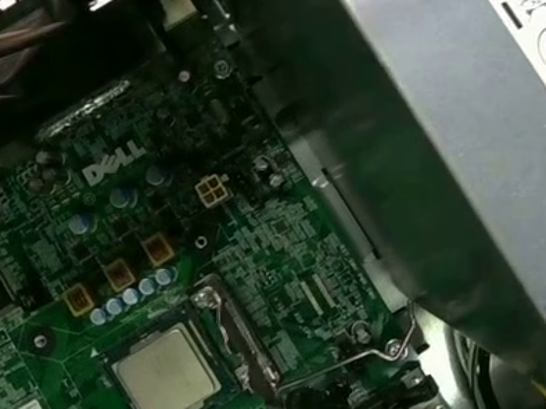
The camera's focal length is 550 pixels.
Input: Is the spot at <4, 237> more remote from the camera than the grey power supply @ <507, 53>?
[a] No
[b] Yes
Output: b
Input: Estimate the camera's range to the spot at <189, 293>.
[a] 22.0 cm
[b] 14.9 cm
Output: a
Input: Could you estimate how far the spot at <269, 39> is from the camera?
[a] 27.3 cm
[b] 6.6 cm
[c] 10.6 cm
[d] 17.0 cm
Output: d
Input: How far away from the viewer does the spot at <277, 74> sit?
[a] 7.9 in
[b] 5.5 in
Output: a
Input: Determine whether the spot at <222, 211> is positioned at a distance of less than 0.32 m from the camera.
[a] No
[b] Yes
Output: b
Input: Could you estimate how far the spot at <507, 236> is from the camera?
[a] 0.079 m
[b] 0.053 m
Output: a
